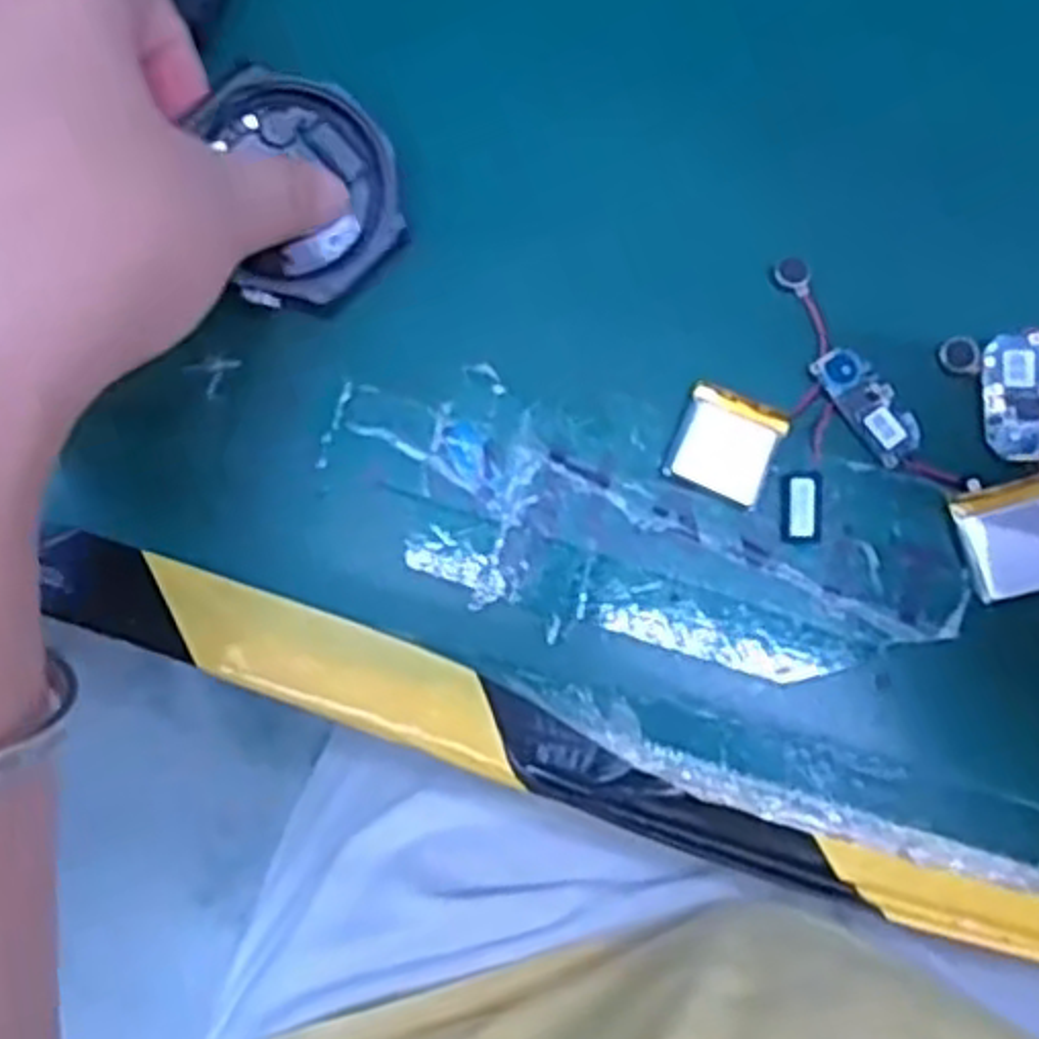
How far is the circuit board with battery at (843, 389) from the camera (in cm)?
25.4
